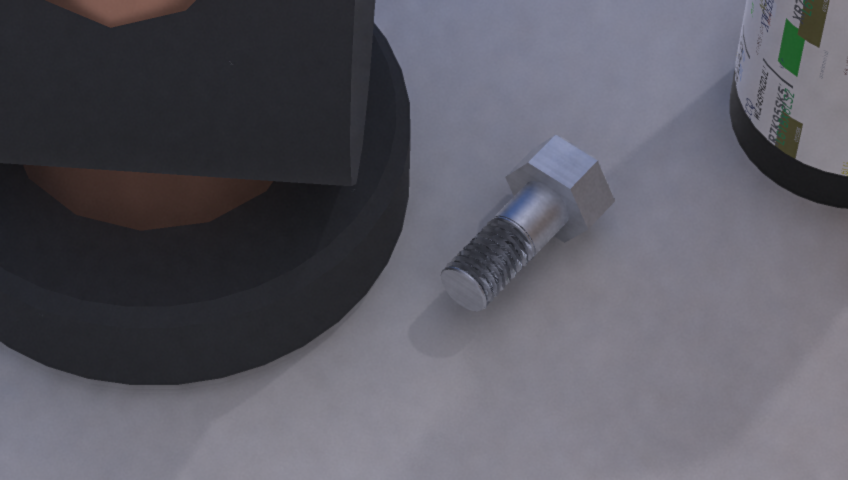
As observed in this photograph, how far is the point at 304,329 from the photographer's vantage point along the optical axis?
0.720m

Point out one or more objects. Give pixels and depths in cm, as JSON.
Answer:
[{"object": "bolt", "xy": [534, 215], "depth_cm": 73.5}]

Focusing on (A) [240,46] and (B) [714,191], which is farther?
(B) [714,191]

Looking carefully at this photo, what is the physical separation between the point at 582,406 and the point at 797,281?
2.92 inches

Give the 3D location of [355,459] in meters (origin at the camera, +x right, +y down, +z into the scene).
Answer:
(-0.018, 0.058, 0.710)

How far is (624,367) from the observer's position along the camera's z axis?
2.393 ft

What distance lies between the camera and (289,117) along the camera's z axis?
0.650 meters

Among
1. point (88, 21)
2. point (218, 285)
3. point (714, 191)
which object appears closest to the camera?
point (88, 21)

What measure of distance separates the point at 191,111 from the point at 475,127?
145 millimetres

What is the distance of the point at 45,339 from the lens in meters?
0.710

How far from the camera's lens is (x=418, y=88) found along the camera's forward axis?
786mm

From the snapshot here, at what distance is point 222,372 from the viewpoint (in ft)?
2.355

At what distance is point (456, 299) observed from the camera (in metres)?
0.733

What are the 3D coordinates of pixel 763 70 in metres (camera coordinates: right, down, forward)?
(0.094, -0.047, 0.742)

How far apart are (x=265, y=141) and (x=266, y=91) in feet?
0.051

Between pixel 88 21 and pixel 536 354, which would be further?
pixel 536 354

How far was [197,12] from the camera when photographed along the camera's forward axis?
63.7cm

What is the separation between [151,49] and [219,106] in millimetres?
22
